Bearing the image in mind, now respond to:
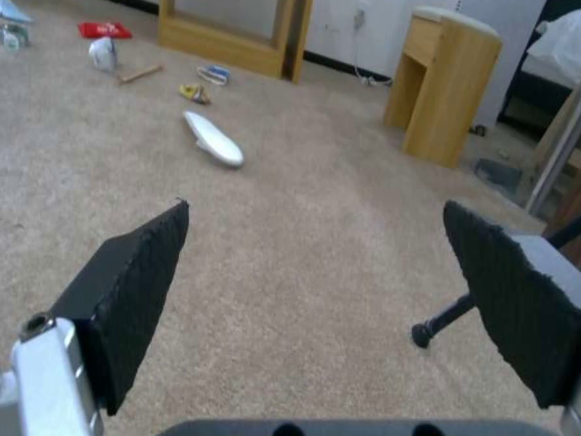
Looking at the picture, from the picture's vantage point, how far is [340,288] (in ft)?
1.877

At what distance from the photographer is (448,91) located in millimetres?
1142

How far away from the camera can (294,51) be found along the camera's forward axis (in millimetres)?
1541

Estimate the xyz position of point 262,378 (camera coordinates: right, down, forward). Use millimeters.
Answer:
(-37, 158, 407)

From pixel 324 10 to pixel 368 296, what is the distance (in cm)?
190.7

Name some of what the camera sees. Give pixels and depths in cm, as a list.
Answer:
- wooden stool (445, 78): 112.6 cm

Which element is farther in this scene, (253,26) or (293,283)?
(253,26)

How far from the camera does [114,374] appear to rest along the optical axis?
6.9 cm

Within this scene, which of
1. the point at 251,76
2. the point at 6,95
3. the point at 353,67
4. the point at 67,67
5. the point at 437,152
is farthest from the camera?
the point at 353,67

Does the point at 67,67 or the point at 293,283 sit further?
the point at 67,67

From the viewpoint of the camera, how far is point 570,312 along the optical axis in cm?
7.0

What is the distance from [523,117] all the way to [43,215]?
3114 millimetres

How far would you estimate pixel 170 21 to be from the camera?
1390mm

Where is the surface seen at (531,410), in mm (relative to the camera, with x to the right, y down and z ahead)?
(384, 231, 487)

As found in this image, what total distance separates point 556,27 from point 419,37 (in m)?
1.656

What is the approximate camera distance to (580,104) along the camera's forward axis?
46.43 inches

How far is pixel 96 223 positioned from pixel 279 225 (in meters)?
0.335

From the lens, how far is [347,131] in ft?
4.122
